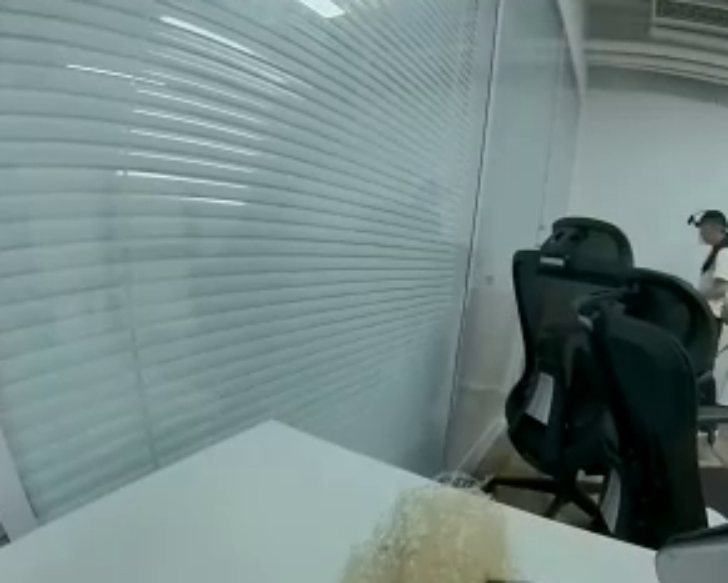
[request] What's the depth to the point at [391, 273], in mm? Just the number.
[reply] 793
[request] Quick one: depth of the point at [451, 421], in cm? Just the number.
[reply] 122.7
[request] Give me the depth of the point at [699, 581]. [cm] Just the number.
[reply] 9.2
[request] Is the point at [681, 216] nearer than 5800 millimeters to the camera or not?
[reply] Yes.
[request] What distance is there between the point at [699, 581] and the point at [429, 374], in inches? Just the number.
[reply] 37.1
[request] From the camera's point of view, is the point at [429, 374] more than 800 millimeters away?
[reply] Yes.
